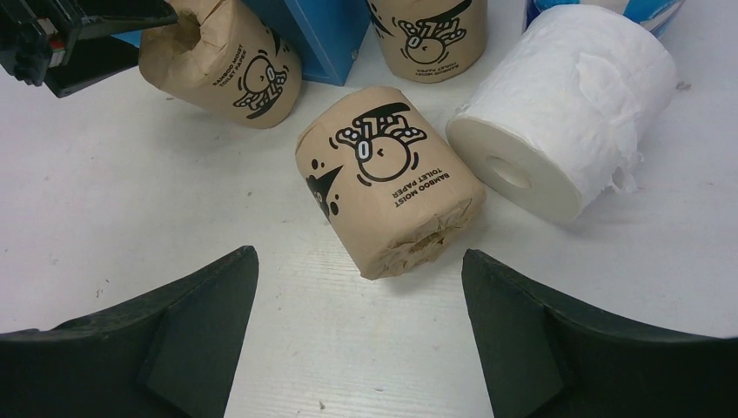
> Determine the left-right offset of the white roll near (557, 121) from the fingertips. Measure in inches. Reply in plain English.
For the white roll near (557, 121): 4.5 inches right.
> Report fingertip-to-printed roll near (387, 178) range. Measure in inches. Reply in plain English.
It's 4.1 inches.
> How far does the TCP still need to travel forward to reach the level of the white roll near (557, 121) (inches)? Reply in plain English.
About 3.8 inches.
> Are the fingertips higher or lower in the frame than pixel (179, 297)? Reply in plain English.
The fingertips are higher in the frame.
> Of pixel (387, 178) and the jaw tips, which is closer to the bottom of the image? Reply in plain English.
The jaw tips are nearer the bottom of the image than pixel (387, 178).
